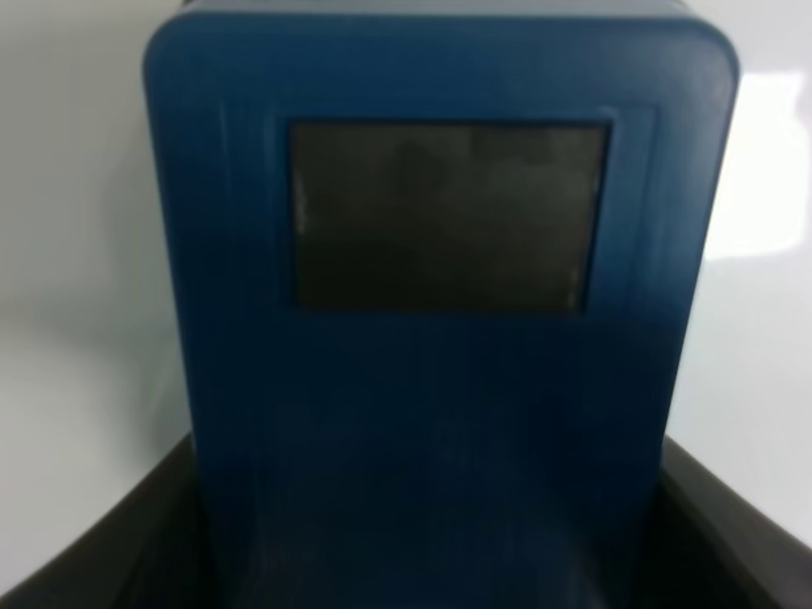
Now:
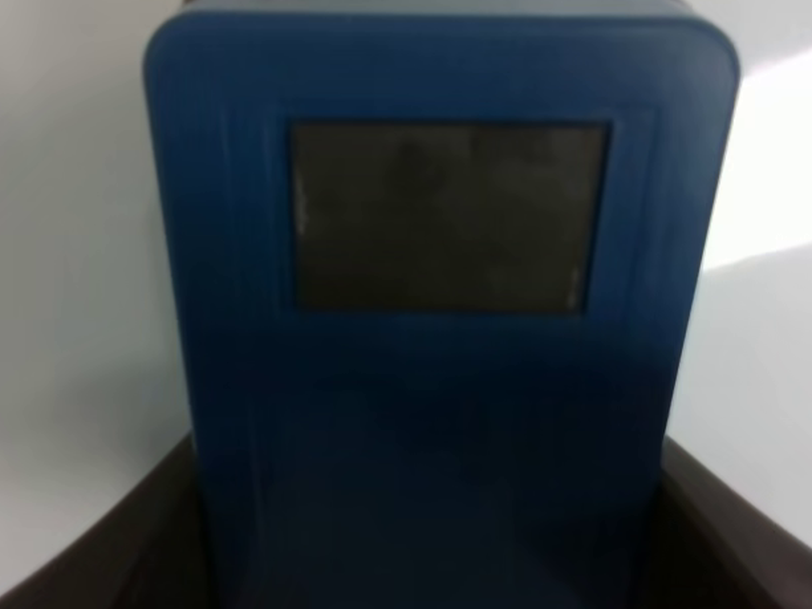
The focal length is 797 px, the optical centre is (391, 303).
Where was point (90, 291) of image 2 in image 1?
hidden
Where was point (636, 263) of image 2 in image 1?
moved
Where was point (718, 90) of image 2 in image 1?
moved
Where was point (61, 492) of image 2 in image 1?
[135, 325]
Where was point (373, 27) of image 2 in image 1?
moved
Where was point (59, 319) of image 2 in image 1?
hidden
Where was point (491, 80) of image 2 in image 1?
moved
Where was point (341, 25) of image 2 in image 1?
moved
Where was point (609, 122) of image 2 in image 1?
moved
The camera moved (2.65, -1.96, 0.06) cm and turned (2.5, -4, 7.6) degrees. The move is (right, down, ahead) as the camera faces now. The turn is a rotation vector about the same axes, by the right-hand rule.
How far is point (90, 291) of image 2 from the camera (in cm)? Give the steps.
Same point in image 1: hidden, so can't triangulate
Depth by eye ~ 14.2 cm
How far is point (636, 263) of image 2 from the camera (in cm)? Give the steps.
Same point in image 1: it moved, so can't triangulate
Depth by eye ~ 8.2 cm
